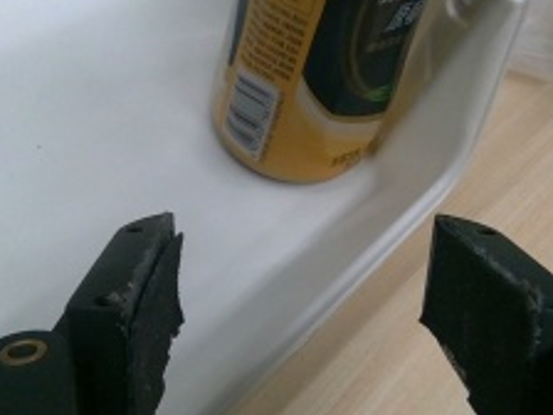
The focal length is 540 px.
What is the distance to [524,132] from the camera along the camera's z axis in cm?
21.5

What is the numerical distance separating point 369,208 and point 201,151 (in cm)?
6.1

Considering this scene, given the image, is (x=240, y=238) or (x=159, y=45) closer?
(x=240, y=238)

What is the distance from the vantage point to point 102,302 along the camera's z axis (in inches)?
2.83

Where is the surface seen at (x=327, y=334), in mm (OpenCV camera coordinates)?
(15, 39, 162)

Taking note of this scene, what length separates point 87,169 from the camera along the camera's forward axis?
17.8 cm

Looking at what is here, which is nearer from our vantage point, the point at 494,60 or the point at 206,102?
the point at 494,60

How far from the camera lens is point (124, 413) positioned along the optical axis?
0.071 meters

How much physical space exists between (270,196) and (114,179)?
0.173 feet

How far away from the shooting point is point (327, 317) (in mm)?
163

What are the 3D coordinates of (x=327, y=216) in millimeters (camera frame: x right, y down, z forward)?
(17, 3, 183)

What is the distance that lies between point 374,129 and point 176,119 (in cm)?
7.0

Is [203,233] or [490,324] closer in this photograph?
[490,324]

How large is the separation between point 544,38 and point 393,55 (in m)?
0.116

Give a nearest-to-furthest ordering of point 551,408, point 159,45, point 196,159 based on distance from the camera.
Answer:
point 551,408
point 196,159
point 159,45

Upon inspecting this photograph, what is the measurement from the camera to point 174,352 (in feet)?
0.503

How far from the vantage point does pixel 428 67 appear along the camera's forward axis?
0.527 ft

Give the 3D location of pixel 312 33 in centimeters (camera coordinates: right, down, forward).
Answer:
(0.9, -4.3, 13.2)

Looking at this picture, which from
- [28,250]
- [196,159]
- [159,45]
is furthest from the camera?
[159,45]

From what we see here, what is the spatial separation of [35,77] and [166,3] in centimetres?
6.2

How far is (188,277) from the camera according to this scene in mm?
166

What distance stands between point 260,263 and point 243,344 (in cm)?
2.8

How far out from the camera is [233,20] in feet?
0.503
